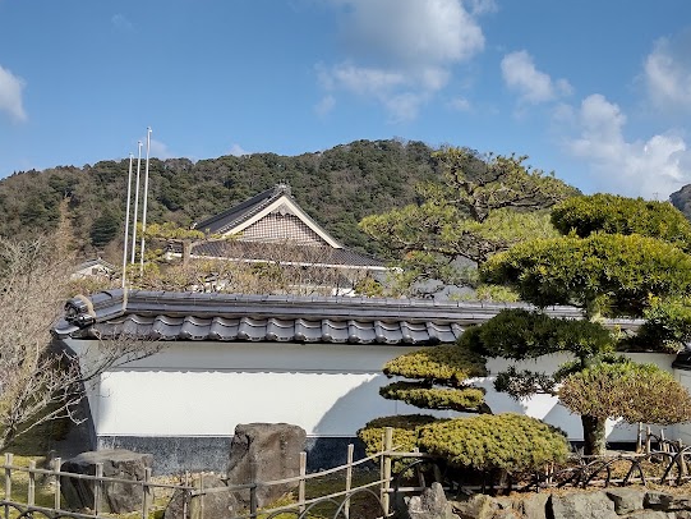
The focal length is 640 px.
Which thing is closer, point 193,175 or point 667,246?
point 667,246

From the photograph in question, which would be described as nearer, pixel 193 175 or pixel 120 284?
pixel 120 284

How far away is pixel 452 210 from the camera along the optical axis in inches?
643

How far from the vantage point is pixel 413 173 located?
58189 mm

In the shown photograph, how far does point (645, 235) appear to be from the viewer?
7326 mm

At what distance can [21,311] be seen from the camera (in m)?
8.56

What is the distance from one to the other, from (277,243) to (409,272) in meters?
9.46

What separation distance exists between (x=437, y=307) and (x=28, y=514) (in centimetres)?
602

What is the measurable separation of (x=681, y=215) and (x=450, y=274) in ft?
29.4

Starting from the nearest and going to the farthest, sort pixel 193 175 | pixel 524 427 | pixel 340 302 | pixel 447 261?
pixel 524 427
pixel 340 302
pixel 447 261
pixel 193 175

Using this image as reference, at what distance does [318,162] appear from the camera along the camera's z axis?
207ft

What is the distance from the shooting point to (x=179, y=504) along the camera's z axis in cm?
640

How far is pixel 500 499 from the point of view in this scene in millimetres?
6208

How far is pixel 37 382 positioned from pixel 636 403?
24.5ft

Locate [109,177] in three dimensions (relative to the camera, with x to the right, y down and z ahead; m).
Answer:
(-21.49, -7.53, 60.37)

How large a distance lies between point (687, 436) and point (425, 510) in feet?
18.5

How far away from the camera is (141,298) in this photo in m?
9.36

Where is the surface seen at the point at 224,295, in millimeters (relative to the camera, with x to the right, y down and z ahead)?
(-1784, 539, 9668)

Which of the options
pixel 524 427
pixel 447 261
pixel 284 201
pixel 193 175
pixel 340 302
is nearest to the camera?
pixel 524 427

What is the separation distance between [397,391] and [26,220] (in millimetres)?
51736

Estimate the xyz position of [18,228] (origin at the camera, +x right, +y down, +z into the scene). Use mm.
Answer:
(-24815, -2385, 50788)

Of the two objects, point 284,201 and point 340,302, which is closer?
point 340,302

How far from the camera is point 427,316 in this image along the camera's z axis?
964 centimetres
